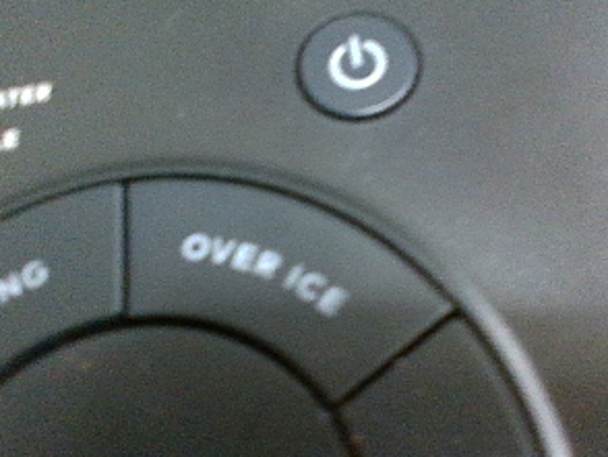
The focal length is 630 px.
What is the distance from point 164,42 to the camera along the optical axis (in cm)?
6.6

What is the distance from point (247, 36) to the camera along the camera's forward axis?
6.6cm

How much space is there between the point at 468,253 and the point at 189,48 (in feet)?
0.12

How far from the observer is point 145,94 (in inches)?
2.55

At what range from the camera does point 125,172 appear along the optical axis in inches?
2.41

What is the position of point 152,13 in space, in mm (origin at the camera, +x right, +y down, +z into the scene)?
(-16, -23, 68)

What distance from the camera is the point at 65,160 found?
6.3 centimetres

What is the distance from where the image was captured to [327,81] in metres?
0.06

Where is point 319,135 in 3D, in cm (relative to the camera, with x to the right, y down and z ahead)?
(0.2, -0.9, 6.1)

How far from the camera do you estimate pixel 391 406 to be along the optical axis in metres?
0.05

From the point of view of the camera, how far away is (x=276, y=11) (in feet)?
0.22

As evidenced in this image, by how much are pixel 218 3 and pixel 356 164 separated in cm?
2.4

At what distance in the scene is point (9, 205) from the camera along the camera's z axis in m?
0.06

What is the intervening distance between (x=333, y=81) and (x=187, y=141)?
1.6 centimetres

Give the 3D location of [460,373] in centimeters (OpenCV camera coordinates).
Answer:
(1.3, 1.2, 5.2)

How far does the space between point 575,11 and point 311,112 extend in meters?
0.03

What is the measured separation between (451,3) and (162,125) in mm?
32
